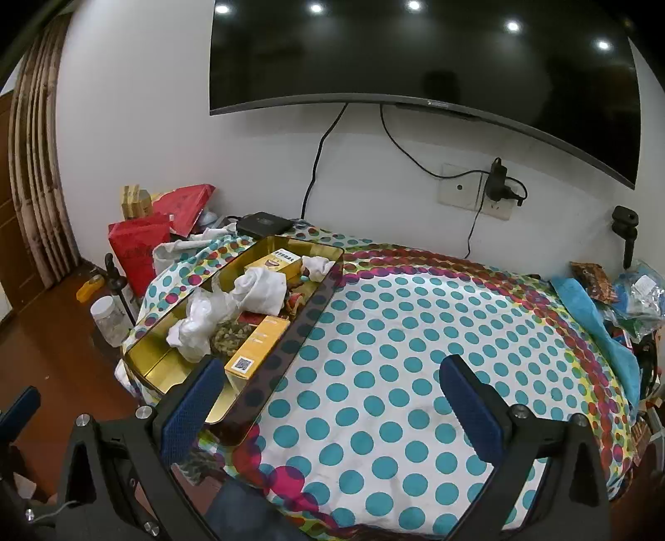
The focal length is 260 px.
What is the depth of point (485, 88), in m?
0.267
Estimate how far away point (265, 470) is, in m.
0.183
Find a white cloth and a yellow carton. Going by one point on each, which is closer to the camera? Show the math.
White cloth: at (259, 291), depth: about 29.8 cm
Yellow carton: at (257, 346), depth: about 24.3 cm
Depths: 24.3 < 29.8
Closer to the camera: yellow carton
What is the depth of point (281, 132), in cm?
52.5
